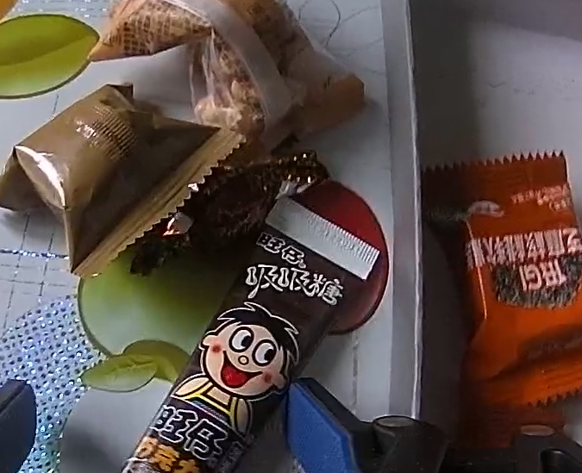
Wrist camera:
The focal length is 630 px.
point (x=317, y=16) z distance from camera: 23.3 cm.
camera depth of point (x=53, y=74): 21.1 cm.
sensor-to-point (x=502, y=11) distance: 23.0 cm.
point (x=460, y=120) range from camera: 21.2 cm.
